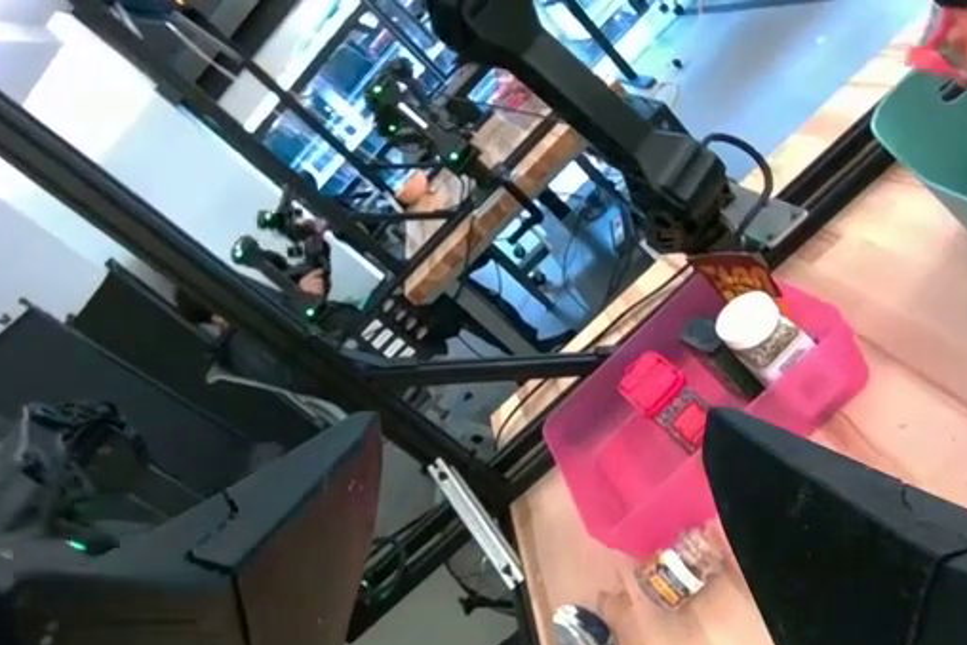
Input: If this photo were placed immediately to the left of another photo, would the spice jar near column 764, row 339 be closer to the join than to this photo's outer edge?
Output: yes
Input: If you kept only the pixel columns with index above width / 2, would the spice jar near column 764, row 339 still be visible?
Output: yes
